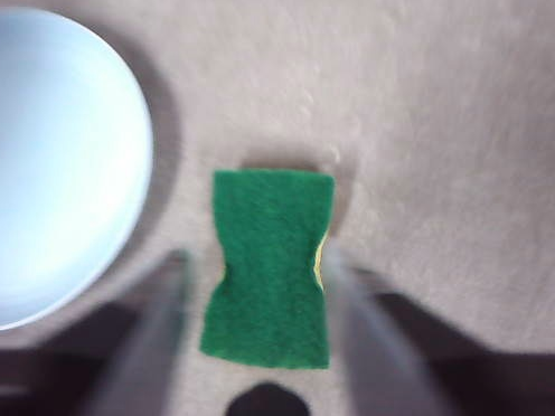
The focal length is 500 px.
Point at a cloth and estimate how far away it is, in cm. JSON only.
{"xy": [270, 267], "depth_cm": 25.8}
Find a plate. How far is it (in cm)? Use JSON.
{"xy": [10, 167], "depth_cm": 32.4}
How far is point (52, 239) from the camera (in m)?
0.31
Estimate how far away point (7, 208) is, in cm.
31.8
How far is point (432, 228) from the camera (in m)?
0.28
